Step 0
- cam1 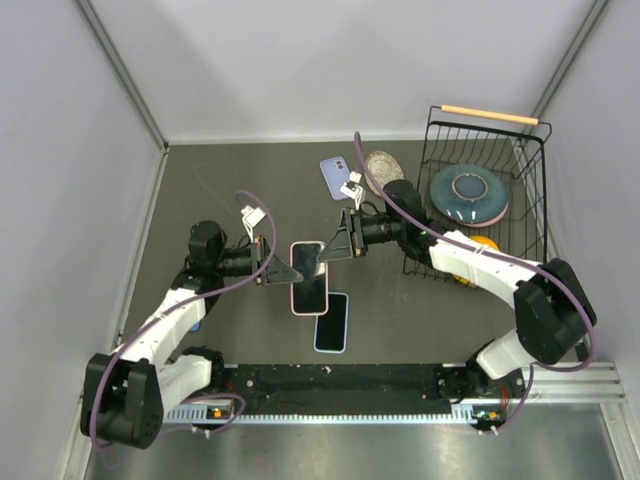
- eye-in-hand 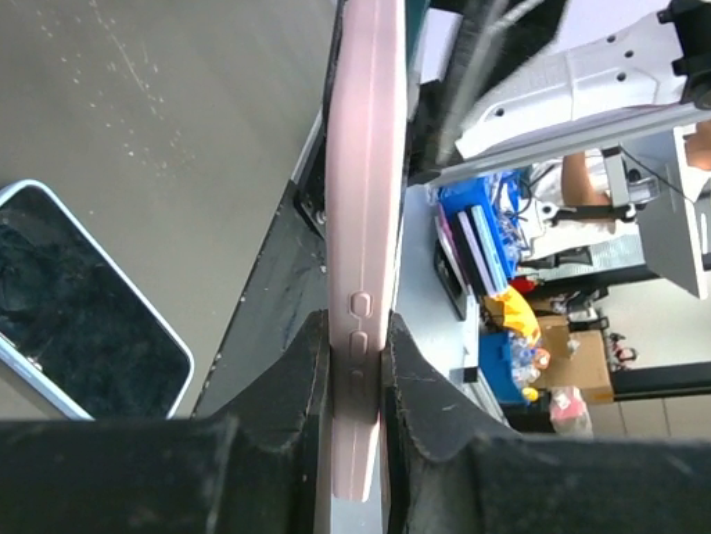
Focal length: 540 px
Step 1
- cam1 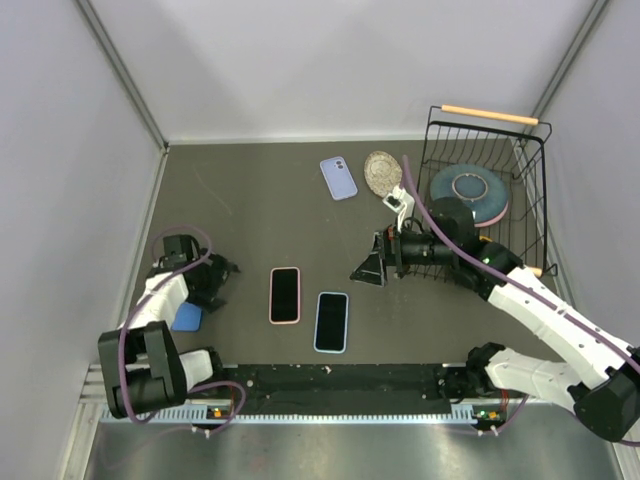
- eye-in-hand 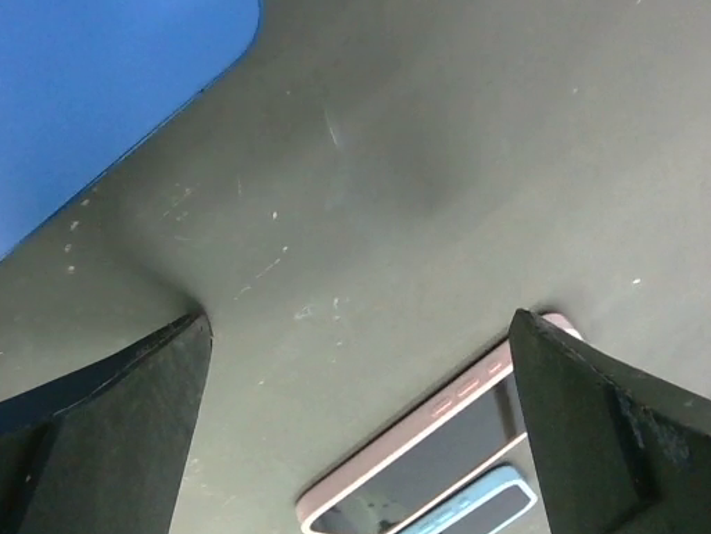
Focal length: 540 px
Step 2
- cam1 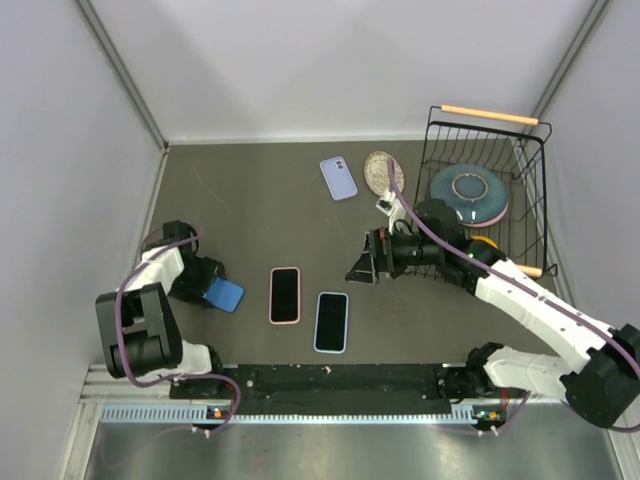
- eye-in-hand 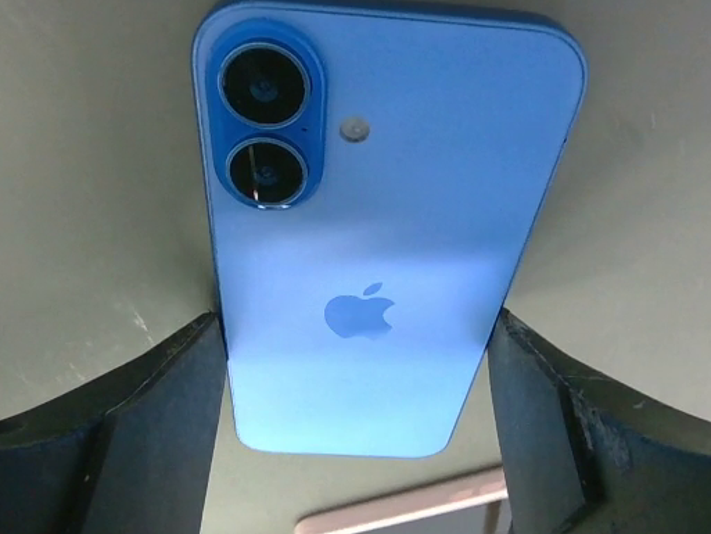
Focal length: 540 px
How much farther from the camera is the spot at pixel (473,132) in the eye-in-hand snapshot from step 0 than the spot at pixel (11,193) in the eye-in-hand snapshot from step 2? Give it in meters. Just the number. 0.377
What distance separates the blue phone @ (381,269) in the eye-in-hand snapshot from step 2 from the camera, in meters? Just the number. 0.127
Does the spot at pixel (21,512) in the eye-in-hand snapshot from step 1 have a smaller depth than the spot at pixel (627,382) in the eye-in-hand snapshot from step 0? yes
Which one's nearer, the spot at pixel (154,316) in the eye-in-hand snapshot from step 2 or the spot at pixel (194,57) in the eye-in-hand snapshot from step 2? spot at pixel (194,57) in the eye-in-hand snapshot from step 2
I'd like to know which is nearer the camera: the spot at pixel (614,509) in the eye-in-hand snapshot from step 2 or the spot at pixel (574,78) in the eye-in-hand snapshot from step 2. spot at pixel (614,509) in the eye-in-hand snapshot from step 2
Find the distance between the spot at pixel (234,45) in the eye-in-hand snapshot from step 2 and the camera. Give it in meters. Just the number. 0.090
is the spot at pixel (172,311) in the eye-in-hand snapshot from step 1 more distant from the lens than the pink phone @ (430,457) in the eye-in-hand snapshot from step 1 no
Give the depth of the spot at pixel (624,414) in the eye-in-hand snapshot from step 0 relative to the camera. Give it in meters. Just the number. 4.264
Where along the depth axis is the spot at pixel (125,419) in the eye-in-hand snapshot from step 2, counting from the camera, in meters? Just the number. 0.083
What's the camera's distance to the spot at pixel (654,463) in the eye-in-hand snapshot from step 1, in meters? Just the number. 0.076
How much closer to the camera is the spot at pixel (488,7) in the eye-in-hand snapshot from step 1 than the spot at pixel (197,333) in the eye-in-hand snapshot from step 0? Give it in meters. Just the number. 0.246
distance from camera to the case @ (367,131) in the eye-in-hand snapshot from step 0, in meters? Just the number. 0.082
